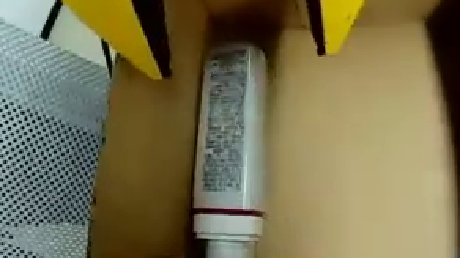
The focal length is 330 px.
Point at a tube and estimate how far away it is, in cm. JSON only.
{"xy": [230, 145], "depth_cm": 14.2}
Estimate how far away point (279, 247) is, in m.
0.144
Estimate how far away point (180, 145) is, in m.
0.136
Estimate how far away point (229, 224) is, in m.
0.128
